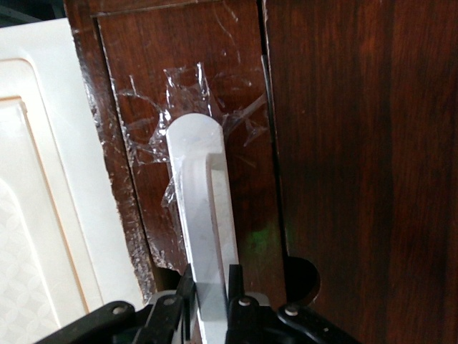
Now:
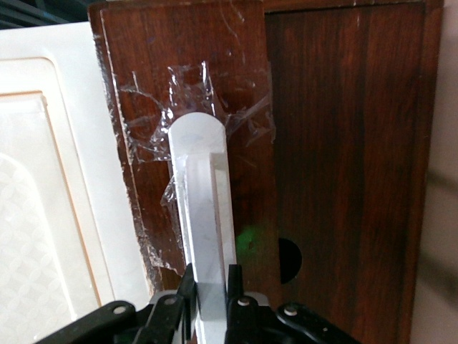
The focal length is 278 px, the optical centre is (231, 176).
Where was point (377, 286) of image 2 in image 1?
[412, 312]
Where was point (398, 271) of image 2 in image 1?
[438, 294]
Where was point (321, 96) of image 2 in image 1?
[338, 89]
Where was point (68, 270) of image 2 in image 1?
[58, 294]
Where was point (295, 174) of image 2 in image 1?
[310, 182]
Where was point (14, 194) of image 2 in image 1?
out of view
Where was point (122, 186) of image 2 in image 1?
[112, 200]
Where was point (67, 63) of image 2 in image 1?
[46, 64]
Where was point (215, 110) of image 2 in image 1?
[212, 110]
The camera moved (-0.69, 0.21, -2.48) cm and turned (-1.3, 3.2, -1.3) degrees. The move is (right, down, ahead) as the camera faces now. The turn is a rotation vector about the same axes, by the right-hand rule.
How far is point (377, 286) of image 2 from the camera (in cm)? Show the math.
Match in image 1: (412, 312)
Lens distortion: small
With the camera's turn undone = (412, 312) rotated by (1.3, -3.2, 1.3) degrees = (386, 304)
Shift in y = 304 − 286 = 18 px
Pixels from centre = 304 − 176 = 128 px
Depth = (focal length × move down − pixels from centre × move ahead) ÷ shift = (278 × 0.21 − 128 × (-2.48)) ÷ 18 = (58.38 − (-317.44)) ÷ 18 = 375.82 ÷ 18 = 20.9 cm
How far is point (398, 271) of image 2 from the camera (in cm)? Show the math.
Match in image 1: (438, 294)
Lens distortion: small
With the camera's turn undone = (438, 294) rotated by (1.3, -3.2, 1.3) degrees = (411, 287)
Shift in y = 287 − 271 = 16 px
Pixels from centre = 287 − 176 = 111 px
Depth = (focal length × move down − pixels from centre × move ahead) ÷ shift = (278 × 0.21 − 111 × (-2.48)) ÷ 16 = (58.38 − (-275.28)) ÷ 16 = 333.66 ÷ 16 = 20.9 cm
